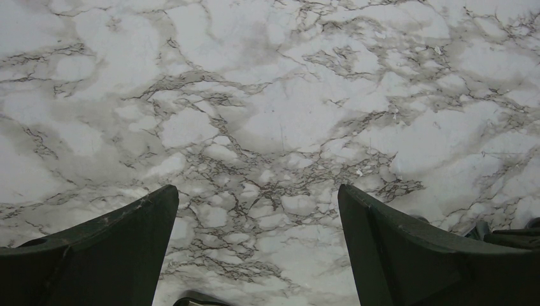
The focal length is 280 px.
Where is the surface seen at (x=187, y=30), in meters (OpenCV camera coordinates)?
(-0.094, -0.138, 0.302)

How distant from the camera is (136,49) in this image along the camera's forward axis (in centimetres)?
28.9

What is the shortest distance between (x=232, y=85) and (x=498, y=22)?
1.303ft

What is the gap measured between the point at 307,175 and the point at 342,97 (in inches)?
4.12

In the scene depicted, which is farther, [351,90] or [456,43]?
[456,43]

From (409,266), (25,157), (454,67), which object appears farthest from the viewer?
(454,67)

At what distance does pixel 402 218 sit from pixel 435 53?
0.358m

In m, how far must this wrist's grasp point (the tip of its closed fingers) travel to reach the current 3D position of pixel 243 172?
0.152

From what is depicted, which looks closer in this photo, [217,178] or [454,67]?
[217,178]

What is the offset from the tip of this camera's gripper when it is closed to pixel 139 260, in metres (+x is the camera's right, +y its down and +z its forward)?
(-0.043, 0.021, -0.045)

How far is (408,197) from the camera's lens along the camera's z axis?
1.106 feet

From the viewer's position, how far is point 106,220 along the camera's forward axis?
0.305 ft

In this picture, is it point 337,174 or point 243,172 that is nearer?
point 243,172

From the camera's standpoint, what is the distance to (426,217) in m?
0.340

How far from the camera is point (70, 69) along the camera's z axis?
0.275 meters

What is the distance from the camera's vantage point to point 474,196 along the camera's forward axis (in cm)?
35.7

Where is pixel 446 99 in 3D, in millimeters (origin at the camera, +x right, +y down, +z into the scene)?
(230, -75, 362)

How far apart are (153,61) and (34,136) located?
0.134m

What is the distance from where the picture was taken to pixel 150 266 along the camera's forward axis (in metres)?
0.114

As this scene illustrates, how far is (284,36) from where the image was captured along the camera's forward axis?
0.325 m

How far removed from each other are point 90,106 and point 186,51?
11.3 cm

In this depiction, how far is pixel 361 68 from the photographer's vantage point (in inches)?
13.43

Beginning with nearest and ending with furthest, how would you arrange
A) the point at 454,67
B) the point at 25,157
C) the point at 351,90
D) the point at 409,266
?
the point at 409,266, the point at 25,157, the point at 351,90, the point at 454,67

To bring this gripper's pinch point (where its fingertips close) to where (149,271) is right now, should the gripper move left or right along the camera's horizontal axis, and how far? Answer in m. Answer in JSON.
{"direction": "left", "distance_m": 0.043}

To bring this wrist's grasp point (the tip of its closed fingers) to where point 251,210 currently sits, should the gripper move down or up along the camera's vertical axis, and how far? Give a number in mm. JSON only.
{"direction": "down", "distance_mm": 39}

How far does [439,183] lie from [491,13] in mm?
266

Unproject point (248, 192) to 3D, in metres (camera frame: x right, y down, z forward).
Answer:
(-0.026, 0.039, 0.299)
